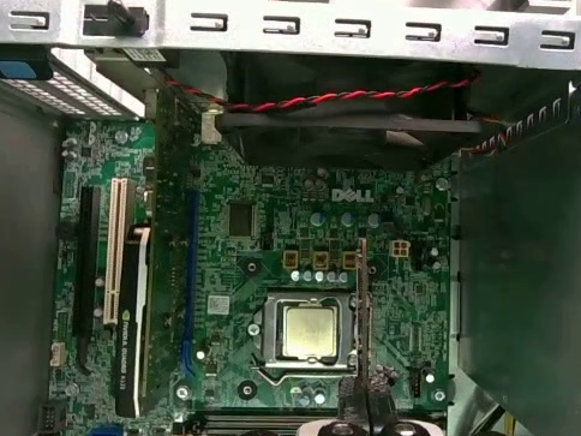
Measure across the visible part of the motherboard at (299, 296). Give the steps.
Real size ~ 24.3 cm
Edge pixels: (56, 293), (449, 298)
Apparent size = sqrt((449 - 56)**2 + (298 - 293)**2) = 393 px
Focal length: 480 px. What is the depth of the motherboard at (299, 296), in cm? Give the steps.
Depth = focal length * real size / apparent size = 480 * 24.3 / 393 = 29.7 cm
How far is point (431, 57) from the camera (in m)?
0.148
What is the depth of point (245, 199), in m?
0.297
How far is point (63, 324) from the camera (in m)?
0.287
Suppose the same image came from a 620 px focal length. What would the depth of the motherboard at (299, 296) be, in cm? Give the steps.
Depth = focal length * real size / apparent size = 620 * 24.3 / 393 = 38.3 cm
